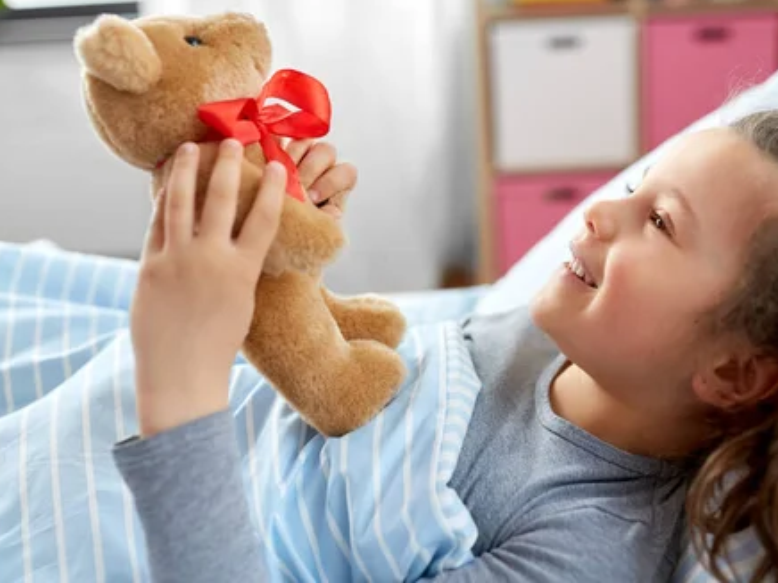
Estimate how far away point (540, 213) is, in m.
2.391
